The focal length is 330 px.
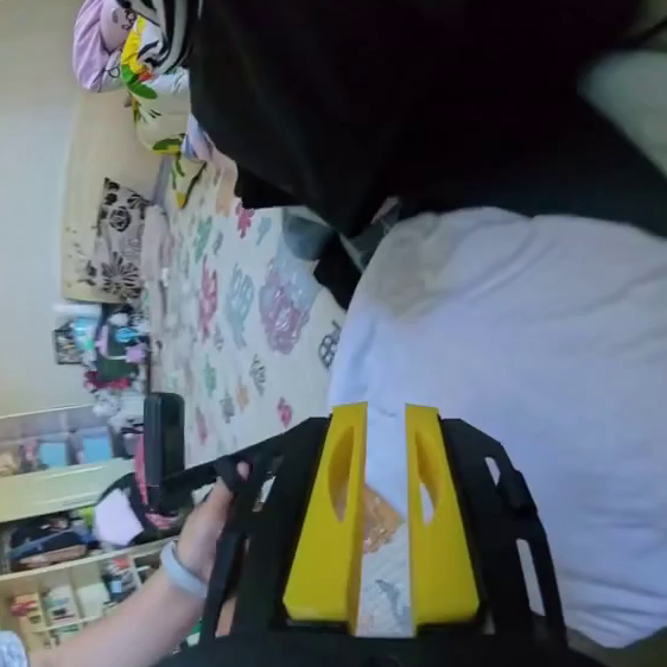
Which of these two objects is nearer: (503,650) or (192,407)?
(503,650)

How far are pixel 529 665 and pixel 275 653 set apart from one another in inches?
1.68

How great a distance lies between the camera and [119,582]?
1827 millimetres

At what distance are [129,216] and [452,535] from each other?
1.761m

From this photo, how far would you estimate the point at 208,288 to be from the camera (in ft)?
2.757

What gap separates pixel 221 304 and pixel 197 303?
22.8 cm

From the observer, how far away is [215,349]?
79.0 centimetres

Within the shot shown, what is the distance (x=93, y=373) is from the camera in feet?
6.114

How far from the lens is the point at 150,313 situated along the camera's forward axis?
5.030 ft

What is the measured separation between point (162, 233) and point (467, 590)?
5.095 ft

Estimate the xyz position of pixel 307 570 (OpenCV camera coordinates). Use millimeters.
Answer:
(-7, 48, 57)

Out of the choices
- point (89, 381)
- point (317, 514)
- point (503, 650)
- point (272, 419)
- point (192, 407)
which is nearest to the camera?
point (503, 650)

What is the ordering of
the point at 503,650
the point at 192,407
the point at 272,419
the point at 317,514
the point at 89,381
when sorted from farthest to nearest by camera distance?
the point at 89,381 > the point at 192,407 > the point at 272,419 > the point at 317,514 > the point at 503,650

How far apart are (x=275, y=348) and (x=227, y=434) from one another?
1.114ft

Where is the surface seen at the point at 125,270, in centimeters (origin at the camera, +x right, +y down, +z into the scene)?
(-101.4, -35.1, 150.4)

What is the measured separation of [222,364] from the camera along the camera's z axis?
0.745 meters

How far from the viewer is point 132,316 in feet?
6.002

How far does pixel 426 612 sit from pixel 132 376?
2379 mm

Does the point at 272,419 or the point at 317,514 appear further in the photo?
the point at 272,419

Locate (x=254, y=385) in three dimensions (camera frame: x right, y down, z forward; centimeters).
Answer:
(-14.3, 8.8, 59.0)

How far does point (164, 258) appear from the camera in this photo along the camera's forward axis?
1.310 metres

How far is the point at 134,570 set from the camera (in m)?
1.828
